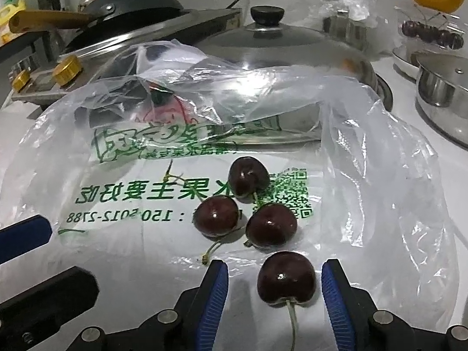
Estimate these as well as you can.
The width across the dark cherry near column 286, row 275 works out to 0.028 m.
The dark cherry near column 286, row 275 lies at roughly 0.122 m from the camera.
